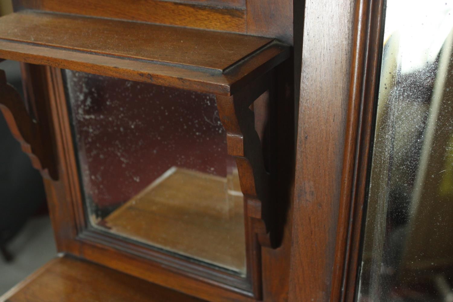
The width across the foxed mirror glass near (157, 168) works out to 212mm.
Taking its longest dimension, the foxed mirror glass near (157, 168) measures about 342mm.
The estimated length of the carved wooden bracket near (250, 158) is 167mm.
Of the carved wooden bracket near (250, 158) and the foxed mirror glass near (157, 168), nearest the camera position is the carved wooden bracket.
